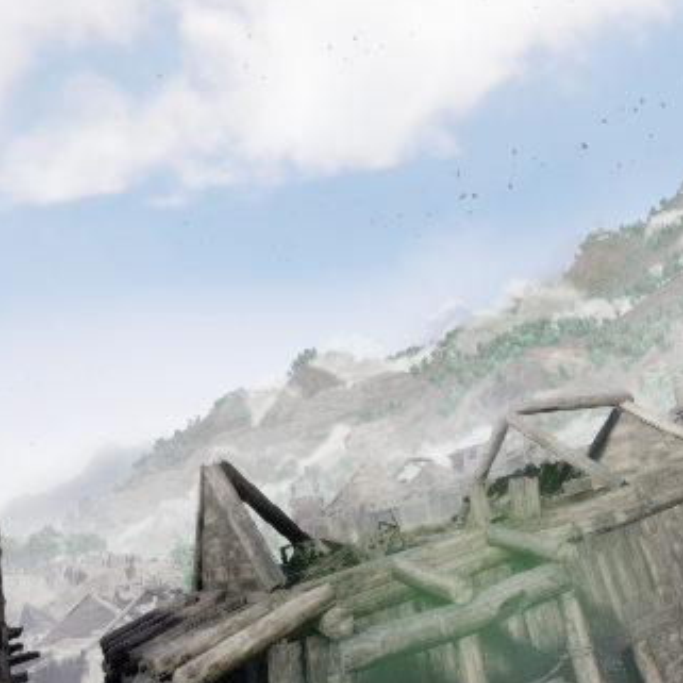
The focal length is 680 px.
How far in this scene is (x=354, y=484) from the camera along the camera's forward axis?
211 ft

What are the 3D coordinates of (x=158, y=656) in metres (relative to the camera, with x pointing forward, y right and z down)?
(13.00, -3.09, 5.67)

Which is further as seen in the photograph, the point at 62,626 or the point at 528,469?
the point at 62,626

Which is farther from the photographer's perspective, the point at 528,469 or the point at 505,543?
the point at 528,469

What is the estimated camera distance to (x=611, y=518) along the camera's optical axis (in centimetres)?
1564

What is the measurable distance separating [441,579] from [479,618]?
922mm

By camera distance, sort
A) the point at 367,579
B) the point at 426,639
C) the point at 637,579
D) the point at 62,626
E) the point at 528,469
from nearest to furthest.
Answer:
the point at 426,639
the point at 367,579
the point at 637,579
the point at 528,469
the point at 62,626

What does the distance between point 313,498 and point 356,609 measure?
6245 cm

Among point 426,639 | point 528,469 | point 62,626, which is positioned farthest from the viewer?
point 62,626

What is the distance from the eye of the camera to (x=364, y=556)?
15549mm

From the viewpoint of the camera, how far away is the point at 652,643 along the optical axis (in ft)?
48.7

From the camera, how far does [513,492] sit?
622 inches

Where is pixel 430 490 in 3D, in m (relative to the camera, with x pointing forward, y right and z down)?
(58.96, 8.29, 13.17)

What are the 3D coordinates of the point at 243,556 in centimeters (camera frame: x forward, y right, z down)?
(1510, -189, 461)

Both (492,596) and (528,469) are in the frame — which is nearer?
(492,596)

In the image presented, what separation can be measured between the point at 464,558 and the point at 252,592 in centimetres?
447

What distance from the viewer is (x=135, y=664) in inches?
555

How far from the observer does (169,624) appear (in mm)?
16242

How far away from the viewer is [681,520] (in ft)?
53.8

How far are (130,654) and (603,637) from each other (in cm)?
982

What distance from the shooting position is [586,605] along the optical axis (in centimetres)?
1467

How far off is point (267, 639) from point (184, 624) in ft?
15.6

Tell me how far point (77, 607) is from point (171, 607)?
45.6 meters
